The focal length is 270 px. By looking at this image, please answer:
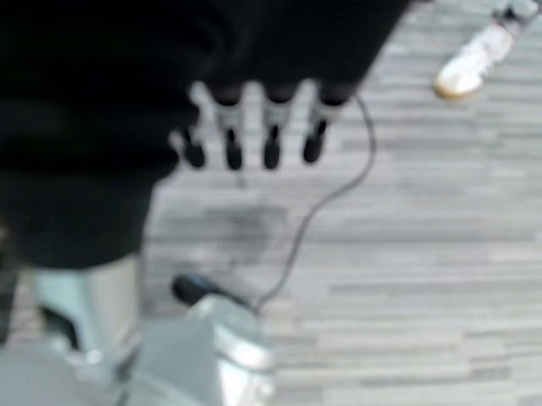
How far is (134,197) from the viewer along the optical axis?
8.2 centimetres

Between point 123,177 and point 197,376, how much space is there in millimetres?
243

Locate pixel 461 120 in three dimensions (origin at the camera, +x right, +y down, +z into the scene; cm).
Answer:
(56.7, -26.7, 74.8)

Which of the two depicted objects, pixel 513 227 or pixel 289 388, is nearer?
pixel 289 388

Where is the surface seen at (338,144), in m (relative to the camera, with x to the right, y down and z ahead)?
(0.218, -0.195, 0.728)

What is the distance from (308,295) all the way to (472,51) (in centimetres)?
80.9

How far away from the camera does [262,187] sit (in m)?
0.695

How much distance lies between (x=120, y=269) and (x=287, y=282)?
565 millimetres

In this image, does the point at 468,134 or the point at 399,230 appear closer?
the point at 399,230

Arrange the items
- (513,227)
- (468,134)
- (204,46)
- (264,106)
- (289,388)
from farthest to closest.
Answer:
1. (468,134)
2. (513,227)
3. (289,388)
4. (264,106)
5. (204,46)

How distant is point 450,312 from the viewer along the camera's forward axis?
2.035 ft

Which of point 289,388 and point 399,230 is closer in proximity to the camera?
point 289,388

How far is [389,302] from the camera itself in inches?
24.58

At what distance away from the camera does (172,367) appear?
25.0 cm

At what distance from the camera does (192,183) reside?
2.282 ft

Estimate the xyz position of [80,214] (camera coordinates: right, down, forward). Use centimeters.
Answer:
(-5.2, 0.0, 7.8)

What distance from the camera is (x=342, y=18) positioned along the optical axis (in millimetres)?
76

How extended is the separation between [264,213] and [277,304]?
0.727ft

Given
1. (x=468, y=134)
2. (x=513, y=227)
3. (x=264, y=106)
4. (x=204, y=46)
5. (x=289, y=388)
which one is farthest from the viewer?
(x=468, y=134)

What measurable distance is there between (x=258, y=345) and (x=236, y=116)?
0.263 m

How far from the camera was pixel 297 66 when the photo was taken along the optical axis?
9.1cm

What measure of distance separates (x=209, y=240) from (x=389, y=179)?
1.611ft

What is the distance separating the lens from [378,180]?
0.703 m
